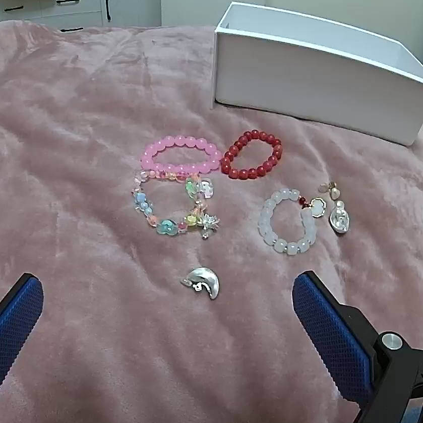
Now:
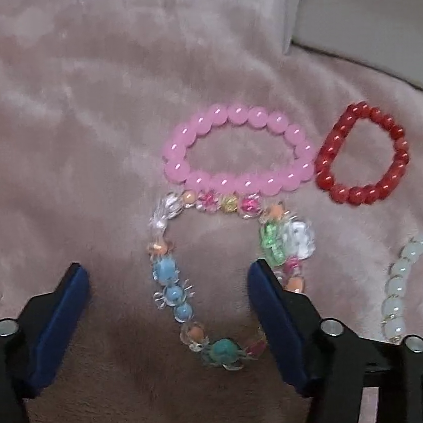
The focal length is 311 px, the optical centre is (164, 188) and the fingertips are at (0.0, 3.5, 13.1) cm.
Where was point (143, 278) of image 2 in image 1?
[129, 202]
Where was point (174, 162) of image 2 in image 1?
[146, 160]
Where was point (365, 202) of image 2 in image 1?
[249, 177]
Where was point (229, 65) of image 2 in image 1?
[178, 116]
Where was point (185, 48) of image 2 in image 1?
[154, 108]
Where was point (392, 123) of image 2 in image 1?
[273, 138]
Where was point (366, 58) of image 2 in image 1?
[264, 106]
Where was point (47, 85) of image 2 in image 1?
[77, 126]
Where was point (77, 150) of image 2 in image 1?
[98, 154]
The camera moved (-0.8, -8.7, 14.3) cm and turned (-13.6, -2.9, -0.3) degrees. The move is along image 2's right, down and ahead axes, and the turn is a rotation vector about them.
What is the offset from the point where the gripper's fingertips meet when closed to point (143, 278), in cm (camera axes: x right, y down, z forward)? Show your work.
Match in image 1: (129, 202)
Lens distortion: small
Without the rotation = (129, 202) rotated by (13.6, 2.9, 0.3) degrees = (145, 127)
Parallax in y = 127 - 278 = -151 px
Pixels from centre = 127 - 188 = -61 px
Depth = (focal length × move down - pixels from centre × move ahead) / parallax = (311 × (-8.7) - (-61) × 14.3) / (-151) = (-2705.7 - (-872.3)) / (-151) = -1833.4 / (-151) = 12.1 cm
Right of the camera ≈ -0.9 cm
Down from the camera ≈ 3.7 cm
From the fingertips = (right, down, depth) - fingertips = (-0.9, 3.7, 12.1) - (0.0, 3.5, 13.1) = (-0.9, 0.2, -1.0) cm
Between the fingers? yes
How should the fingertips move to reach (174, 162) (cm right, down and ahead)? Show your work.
Match in image 1: (146, 160)
Lens distortion: small
Without the rotation = (146, 160) rotated by (13.6, 2.9, 0.3) degrees = (162, 83)
Parallax in y = 83 - 162 = -79 px
Pixels from centre = 83 - 188 = -105 px
Depth = (focal length × move down - pixels from centre × move ahead) / parallax = (311 × (-8.7) - (-105) × 14.3) / (-79) = (-2705.7 - (-1501.5)) / (-79) = -1204.2 / (-79) = 15.2 cm
Right of the camera = (x - centre x) × depth / focal length = (174 - 164) × 15.2 / 311 = 0.5 cm
Down from the camera = (y - centre y) × depth / focal length = (162 - 188) × 15.2 / 311 = -1.3 cm
From the fingertips = (right, down, depth) - fingertips = (0.5, -1.3, 15.2) - (0.0, 3.5, 13.1) = (0.5, -4.8, 2.1) cm
Between the fingers? no
